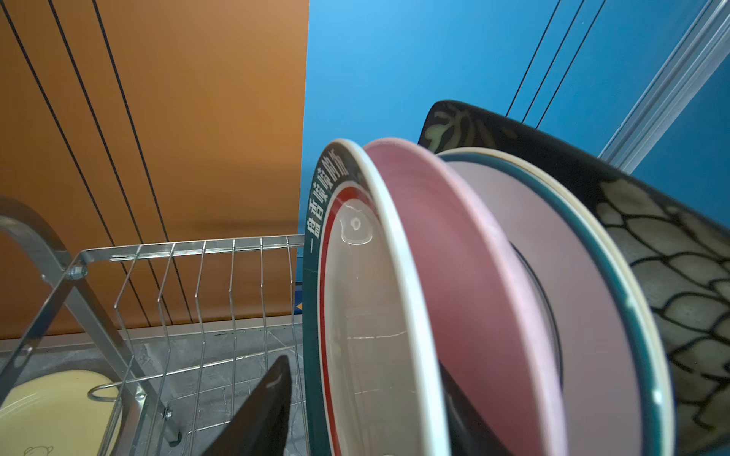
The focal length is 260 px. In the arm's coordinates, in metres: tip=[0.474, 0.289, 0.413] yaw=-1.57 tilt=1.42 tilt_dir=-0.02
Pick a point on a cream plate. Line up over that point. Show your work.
Cream plate: pixel (616, 300)
Going straight down, the gripper lands at: (353, 367)
Gap right in the image ≈ 0.083 m
Gap up in the image ≈ 0.006 m
Image right, in the arm's axes = (cos(yaw), sin(yaw)) = (cos(-1.57), sin(-1.57)) = (0.001, -1.000)
Image up, in the arm's axes = (-sin(yaw), cos(yaw)) = (1.000, 0.001)
Move = gap right * image right + gap up * image up = 0.083 * (0.001, -1.000) + 0.006 * (1.000, 0.001) = (0.006, -0.083) m
Target = tip + move = (0.474, 0.289) + (0.006, -0.083) = (0.480, 0.206) m
Length of the move = sqrt(0.006^2 + (-0.083)^2) = 0.083 m
Lined up before the move (within 0.02 m)? 0.083 >= 0.02, so no
